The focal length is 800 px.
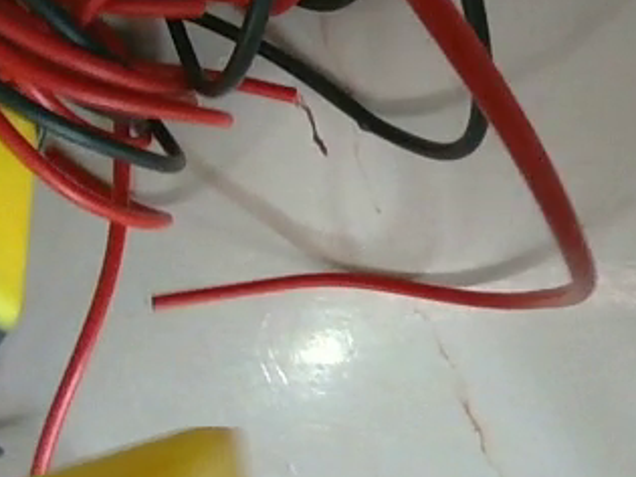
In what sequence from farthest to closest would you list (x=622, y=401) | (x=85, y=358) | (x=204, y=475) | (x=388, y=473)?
(x=85, y=358), (x=388, y=473), (x=622, y=401), (x=204, y=475)

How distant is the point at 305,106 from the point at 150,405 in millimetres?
110

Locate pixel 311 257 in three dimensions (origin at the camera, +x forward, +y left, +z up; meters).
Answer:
(0.182, 0.001, -0.004)

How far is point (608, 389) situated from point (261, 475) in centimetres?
10.5

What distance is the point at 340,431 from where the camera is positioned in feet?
0.65

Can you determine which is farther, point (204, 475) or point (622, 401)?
point (622, 401)

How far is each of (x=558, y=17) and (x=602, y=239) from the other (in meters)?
0.04

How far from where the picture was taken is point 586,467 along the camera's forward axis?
0.16 metres

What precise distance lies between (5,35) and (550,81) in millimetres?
91

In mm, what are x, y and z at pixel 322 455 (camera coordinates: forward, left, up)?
(206, -2, -55)

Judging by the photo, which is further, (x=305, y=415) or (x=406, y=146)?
(x=305, y=415)

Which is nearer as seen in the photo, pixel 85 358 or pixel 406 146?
pixel 406 146

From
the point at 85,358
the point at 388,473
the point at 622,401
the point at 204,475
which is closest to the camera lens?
the point at 204,475

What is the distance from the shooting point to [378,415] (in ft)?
0.62

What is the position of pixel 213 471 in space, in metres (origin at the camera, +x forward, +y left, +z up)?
(0.085, 0.010, -0.024)

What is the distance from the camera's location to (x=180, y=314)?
0.21m

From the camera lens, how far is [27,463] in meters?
0.28

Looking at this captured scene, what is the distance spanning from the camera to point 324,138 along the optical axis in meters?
0.17

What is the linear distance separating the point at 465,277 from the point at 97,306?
105 millimetres

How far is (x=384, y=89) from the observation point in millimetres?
154

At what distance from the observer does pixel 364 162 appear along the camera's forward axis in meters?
0.16

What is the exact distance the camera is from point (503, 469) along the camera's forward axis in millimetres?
176

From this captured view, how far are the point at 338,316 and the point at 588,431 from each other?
6.1cm
